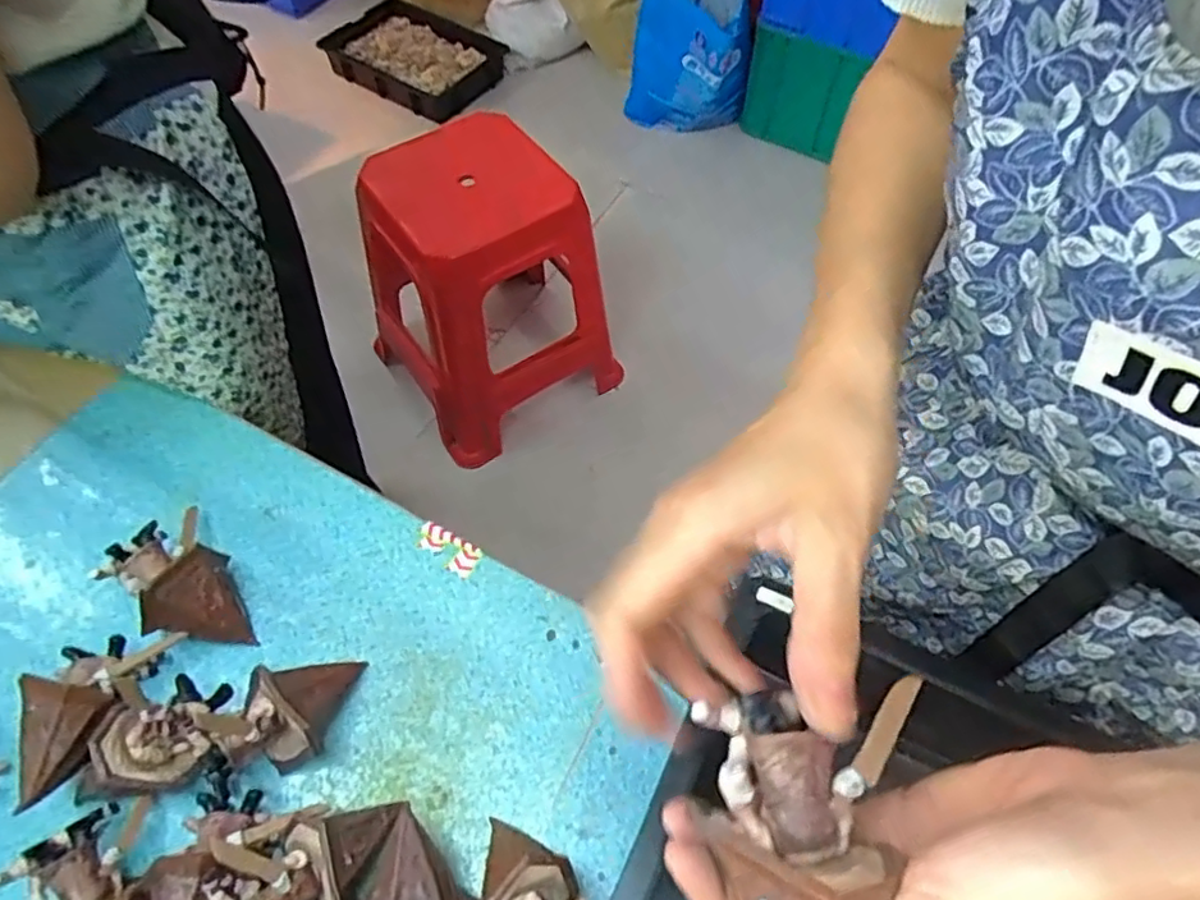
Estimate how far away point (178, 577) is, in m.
0.460
